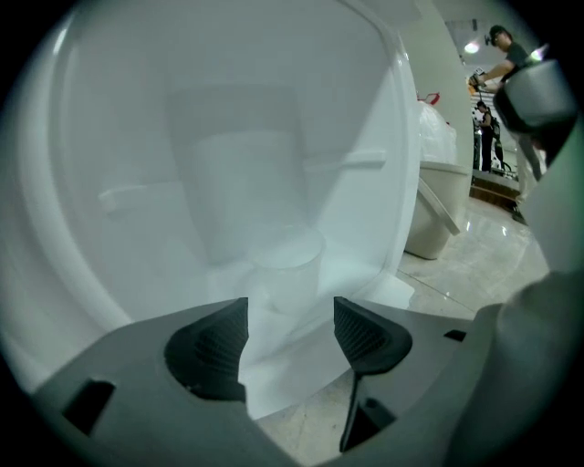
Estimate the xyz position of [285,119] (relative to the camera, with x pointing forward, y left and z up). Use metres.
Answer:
(0.185, 0.012, 0.182)

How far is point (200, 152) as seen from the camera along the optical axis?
0.478ft

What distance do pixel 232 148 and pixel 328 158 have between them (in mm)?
137

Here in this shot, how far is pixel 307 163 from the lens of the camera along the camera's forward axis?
0.220 m

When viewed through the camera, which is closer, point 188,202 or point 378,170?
point 378,170

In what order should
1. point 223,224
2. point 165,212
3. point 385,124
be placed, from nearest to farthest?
point 385,124 < point 165,212 < point 223,224

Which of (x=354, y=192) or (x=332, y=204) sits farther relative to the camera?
(x=332, y=204)

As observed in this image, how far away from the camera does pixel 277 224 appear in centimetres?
24.4

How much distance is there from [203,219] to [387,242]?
0.253m

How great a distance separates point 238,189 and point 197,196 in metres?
0.059

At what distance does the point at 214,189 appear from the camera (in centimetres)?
17.3

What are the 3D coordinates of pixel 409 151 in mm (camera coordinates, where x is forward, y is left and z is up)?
(101, -117, 81)

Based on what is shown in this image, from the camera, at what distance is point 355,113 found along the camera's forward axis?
125 mm

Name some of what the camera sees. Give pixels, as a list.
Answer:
- translucent white cup (289,271)

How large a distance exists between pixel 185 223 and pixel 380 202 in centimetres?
25.4

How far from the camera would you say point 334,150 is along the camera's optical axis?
16.9 cm

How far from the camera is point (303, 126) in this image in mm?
194

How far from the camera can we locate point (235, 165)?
0.579ft
